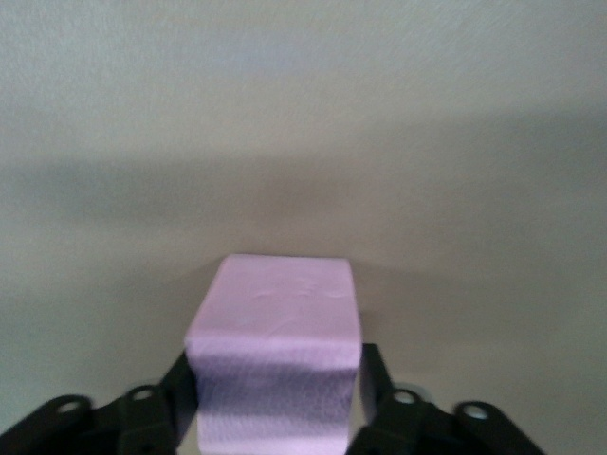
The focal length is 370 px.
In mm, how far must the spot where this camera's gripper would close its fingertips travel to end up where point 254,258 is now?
52

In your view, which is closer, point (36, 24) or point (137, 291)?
point (36, 24)

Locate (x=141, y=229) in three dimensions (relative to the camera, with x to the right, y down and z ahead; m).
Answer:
(-0.078, -0.001, 0.174)

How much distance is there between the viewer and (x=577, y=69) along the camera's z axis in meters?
0.143

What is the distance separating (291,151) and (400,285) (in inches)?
3.31

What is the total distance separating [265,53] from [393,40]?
0.050 m

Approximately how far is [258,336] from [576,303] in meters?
0.162

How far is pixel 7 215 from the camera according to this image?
0.174m

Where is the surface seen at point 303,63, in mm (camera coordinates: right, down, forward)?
(-1, -67, 145)

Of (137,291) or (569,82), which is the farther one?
(137,291)

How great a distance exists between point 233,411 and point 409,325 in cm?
9.9

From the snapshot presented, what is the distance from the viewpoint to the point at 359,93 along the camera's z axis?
14.8 centimetres

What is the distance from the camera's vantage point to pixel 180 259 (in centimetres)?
18.0

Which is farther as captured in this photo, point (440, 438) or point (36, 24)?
point (36, 24)

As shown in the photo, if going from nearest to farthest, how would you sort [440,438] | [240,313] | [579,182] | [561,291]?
1. [440,438]
2. [240,313]
3. [579,182]
4. [561,291]

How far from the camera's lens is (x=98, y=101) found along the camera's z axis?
0.153 m

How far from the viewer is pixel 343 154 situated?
158 millimetres

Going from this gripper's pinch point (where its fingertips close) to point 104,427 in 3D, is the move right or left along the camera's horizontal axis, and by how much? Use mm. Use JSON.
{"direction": "left", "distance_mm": 47}

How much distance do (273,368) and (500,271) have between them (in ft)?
0.393

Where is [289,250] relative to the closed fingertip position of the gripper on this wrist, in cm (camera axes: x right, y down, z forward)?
(0.2, -5.3, 1.2)

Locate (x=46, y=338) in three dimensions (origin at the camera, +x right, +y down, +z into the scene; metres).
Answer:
(-0.143, 0.059, 0.201)

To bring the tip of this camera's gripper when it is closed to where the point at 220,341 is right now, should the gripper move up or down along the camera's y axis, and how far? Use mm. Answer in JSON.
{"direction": "up", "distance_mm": 25}

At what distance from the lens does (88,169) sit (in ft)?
0.537

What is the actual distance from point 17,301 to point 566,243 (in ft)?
0.907

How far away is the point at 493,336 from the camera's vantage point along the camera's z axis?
0.627 ft

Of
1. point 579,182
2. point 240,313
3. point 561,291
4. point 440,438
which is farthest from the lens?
point 561,291

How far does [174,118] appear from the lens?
0.154m
